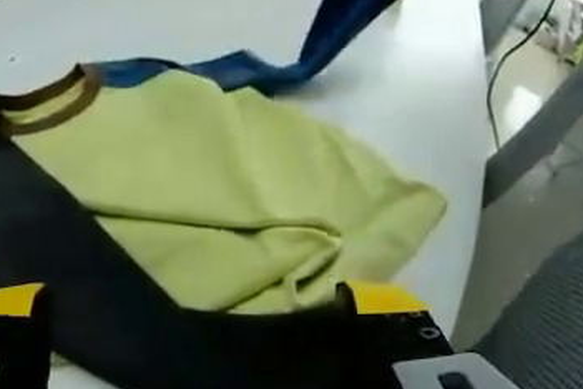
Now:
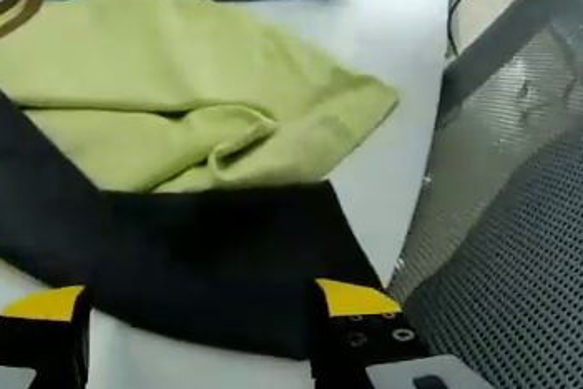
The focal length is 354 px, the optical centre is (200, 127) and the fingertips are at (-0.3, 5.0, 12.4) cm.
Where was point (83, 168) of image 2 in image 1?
[161, 283]
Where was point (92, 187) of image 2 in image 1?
[171, 303]
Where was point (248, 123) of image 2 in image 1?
[319, 247]
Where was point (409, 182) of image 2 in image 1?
[455, 284]
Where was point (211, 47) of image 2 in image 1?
[277, 157]
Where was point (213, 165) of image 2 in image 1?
[290, 290]
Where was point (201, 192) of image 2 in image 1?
[279, 314]
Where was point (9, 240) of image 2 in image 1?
[82, 345]
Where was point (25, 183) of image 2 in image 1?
[102, 293]
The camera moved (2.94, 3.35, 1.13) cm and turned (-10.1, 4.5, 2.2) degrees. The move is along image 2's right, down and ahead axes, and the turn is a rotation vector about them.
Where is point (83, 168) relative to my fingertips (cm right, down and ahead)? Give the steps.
Same point in image 1: (161, 283)
Lens distortion: large, but it mostly cancels out here
With the camera's turn undone = (161, 283) rotated by (10.1, -4.5, -2.2) degrees = (140, 216)
Disparity in x = 140 - 83 = 57 px
Pixels from centre = 140 - 200 = -60 px
Depth = (focal length * move right - pixels from centre * move ahead) / disparity = (354 * 2.94 - (-60) * 1.13) / 57 = (1040.76 - (-67.8)) / 57 = 1108.56 / 57 = 19.4 cm
Right of the camera: about -6.7 cm
Down from the camera: about 2.4 cm
Offset = (right, down, depth) - fingertips = (-6.7, 2.4, 19.4) - (-0.3, 5.0, 12.4) = (-6.4, -2.6, 7.0) cm
If I closed now, would that point be between the fingertips? no
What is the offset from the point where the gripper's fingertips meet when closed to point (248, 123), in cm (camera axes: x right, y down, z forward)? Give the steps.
Same point in image 1: (319, 247)
Lens distortion: too large to triangulate
Depth: about 20.2 cm
Right of the camera = (x - centre x) * depth / focal length = (248 - 200) * 20.2 / 354 = 2.7 cm
Down from the camera = (y - centre y) * depth / focal length = (123 - 127) * 20.2 / 354 = -0.2 cm
Offset = (right, down, depth) - fingertips = (2.7, -0.2, 20.2) - (-0.3, 5.0, 12.4) = (3.0, -5.2, 7.8) cm
If I closed now, would that point be between the fingertips? no
